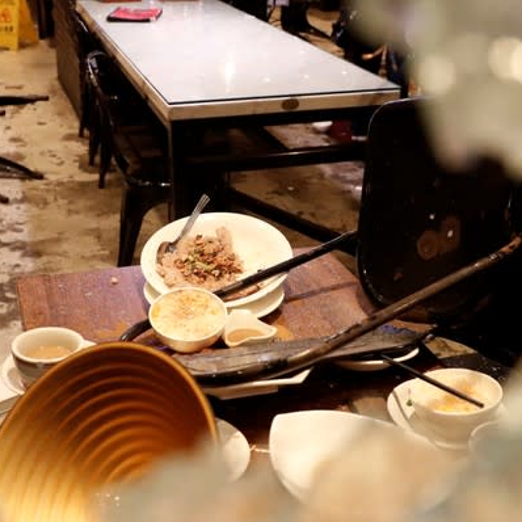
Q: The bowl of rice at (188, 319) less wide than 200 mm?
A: yes
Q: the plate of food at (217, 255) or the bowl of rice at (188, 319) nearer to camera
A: bowl of rice
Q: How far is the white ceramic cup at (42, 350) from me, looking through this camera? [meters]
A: 1.323
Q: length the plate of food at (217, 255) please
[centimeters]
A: 25.7
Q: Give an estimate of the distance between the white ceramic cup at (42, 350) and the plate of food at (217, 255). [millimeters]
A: 402
